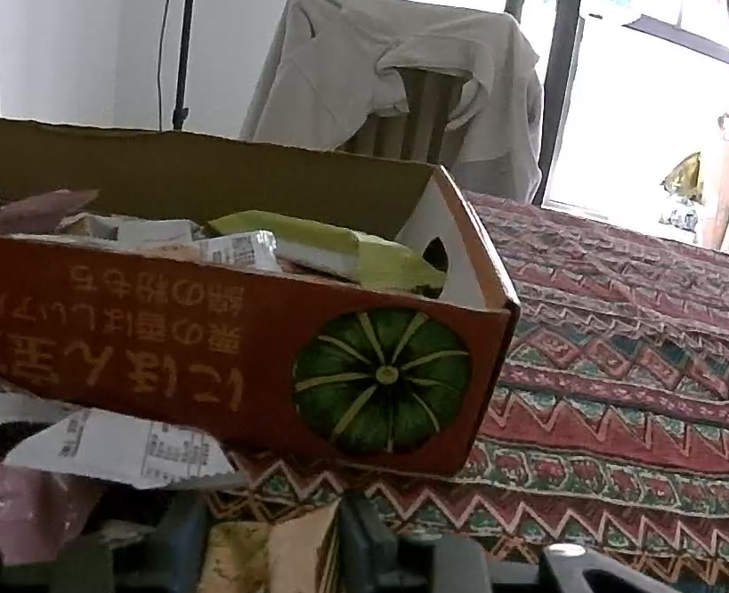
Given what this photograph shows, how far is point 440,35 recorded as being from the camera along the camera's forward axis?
1.139m

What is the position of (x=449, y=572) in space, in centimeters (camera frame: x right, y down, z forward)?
(1.2, 3.6, 8.2)

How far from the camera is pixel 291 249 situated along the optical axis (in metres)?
0.350

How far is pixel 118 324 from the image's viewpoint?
212 mm

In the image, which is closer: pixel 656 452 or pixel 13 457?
pixel 13 457

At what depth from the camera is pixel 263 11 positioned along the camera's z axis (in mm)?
1820

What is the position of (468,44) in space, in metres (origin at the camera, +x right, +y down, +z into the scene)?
(0.198, -0.457, 1.134)

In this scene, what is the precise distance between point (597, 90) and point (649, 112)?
0.374 m

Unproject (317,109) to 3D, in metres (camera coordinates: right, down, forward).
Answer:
(-0.081, -0.344, 1.189)

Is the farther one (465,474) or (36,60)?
(36,60)

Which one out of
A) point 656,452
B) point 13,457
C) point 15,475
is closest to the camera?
point 13,457

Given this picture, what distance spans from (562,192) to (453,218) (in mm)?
3453

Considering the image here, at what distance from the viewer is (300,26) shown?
3.805ft

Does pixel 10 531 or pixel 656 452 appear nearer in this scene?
pixel 10 531

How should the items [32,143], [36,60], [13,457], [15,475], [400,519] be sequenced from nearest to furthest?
[13,457] → [15,475] → [400,519] → [32,143] → [36,60]

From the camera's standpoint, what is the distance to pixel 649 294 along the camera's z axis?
0.502 m

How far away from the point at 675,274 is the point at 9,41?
134.1 cm

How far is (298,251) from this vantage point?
347 mm

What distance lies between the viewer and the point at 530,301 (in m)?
0.432

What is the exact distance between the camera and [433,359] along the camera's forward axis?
0.217m

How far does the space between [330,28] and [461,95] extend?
26.8 cm

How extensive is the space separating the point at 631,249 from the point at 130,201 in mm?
468

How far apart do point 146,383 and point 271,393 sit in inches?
1.77
